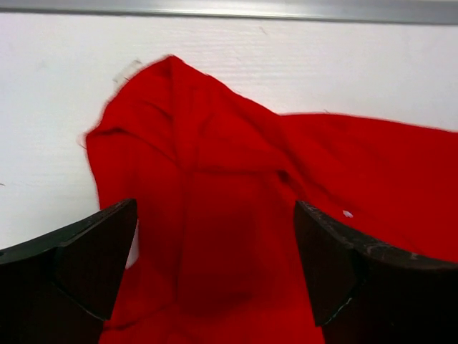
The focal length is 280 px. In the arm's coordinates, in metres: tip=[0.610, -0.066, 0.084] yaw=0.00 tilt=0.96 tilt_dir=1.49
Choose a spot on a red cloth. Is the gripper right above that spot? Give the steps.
Red cloth: pixel (215, 168)
Going straight down, the gripper lands at: (208, 202)
Gap right in the image ≈ 0.005 m
Gap up in the image ≈ 0.026 m
Image right, in the arm's axes = (cos(yaw), sin(yaw)) = (cos(0.00), sin(0.00)) = (1.000, 0.000)
Image up, in the arm's axes = (-sin(yaw), cos(yaw)) = (0.000, 1.000)
Move = gap right × image right + gap up × image up = 0.005 × (1.000, 0.000) + 0.026 × (0.000, 1.000) = (0.005, 0.026) m
New position = tip + move = (0.610, -0.066) + (0.005, 0.026) = (0.615, -0.040) m
Distance to move = √(0.005² + 0.026²) = 0.026 m
Lined up (within 0.02 m)? 0.026 ≥ 0.02, so no
